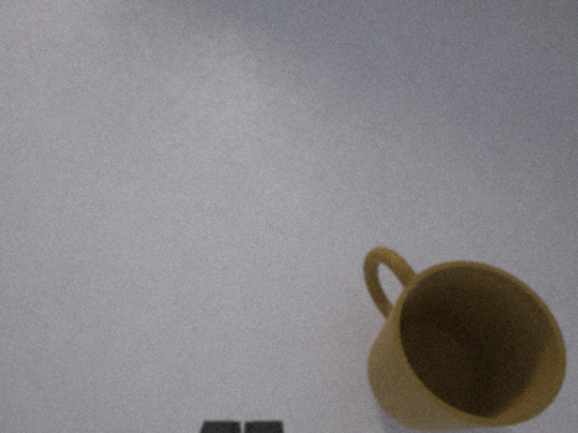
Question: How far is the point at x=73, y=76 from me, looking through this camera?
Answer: Depth: 466 millimeters.

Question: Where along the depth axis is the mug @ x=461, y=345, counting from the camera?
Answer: That's 283 millimeters.

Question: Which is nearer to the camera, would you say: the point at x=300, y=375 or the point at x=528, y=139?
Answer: Should be the point at x=300, y=375.

